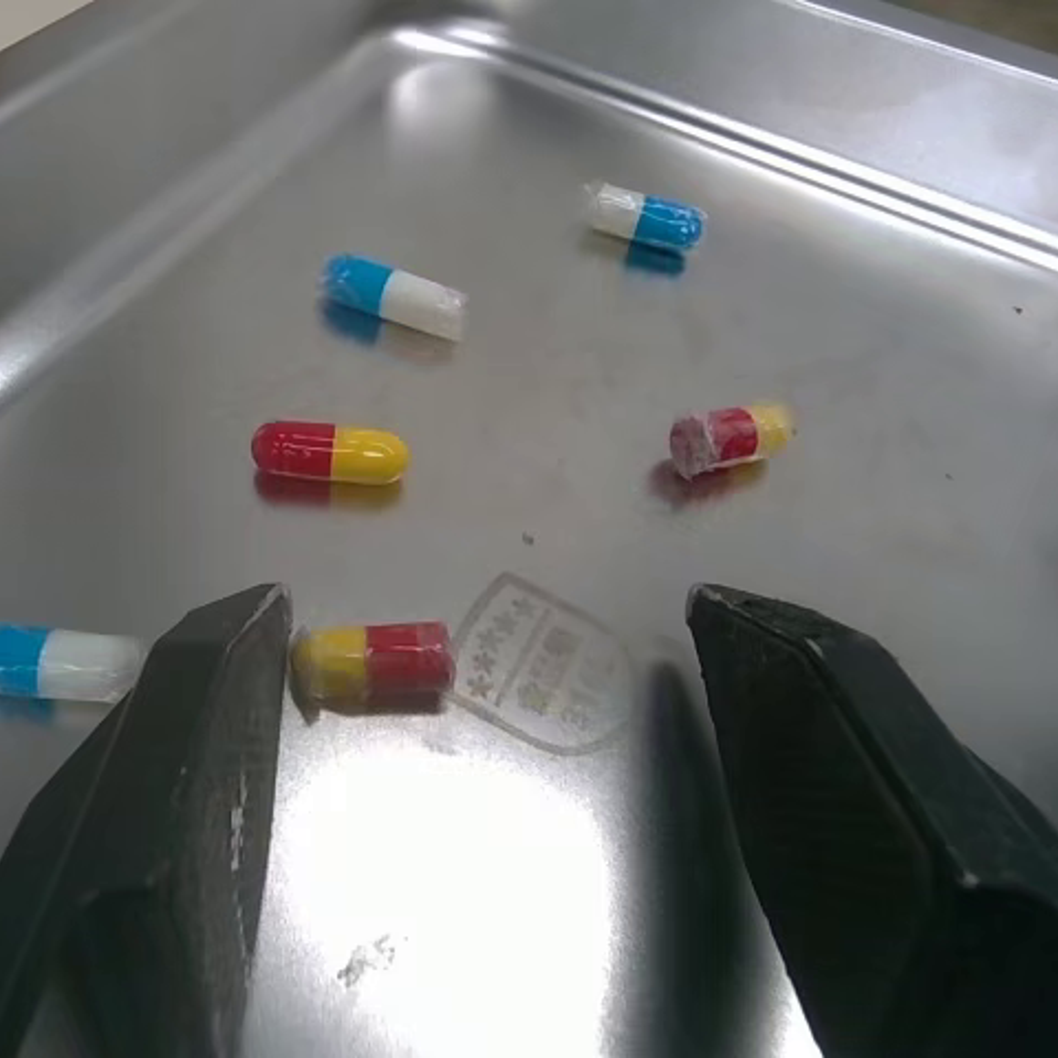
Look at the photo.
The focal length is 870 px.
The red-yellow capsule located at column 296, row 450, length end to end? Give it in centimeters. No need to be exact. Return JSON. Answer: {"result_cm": 2}
